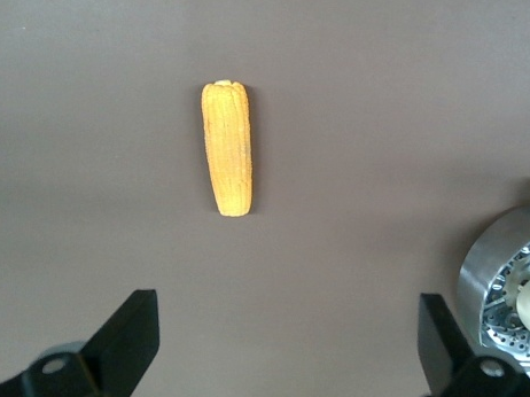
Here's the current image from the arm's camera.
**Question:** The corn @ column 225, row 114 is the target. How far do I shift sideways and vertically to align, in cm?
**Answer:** 9.0 centimeters to the left, 5.2 centimeters up.

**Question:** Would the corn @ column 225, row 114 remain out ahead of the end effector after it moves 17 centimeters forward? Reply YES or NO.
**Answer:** YES.

